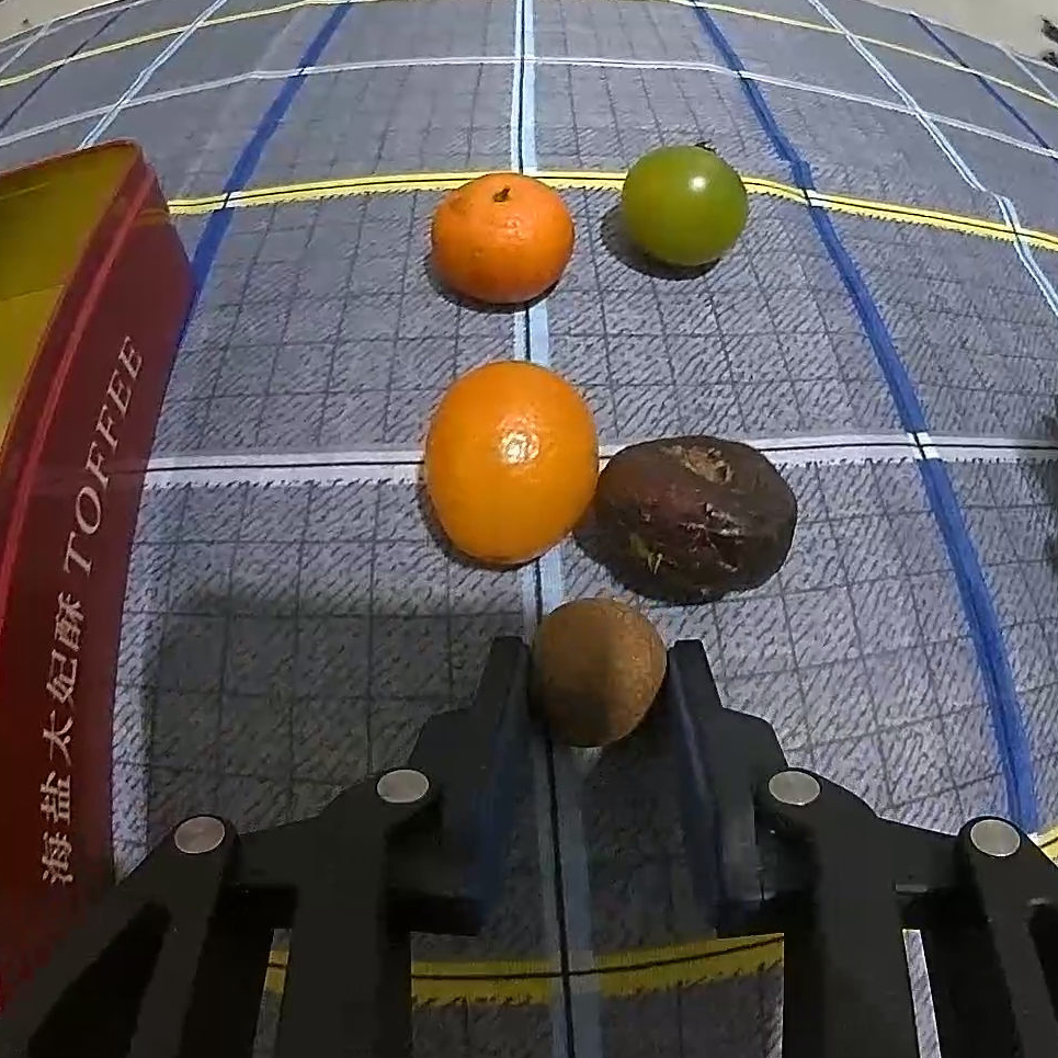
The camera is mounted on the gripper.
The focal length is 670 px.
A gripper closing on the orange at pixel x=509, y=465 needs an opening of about 3 centimeters.
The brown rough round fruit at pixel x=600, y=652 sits 11 centimeters from the camera.
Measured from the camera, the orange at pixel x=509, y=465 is 12 centimeters away.
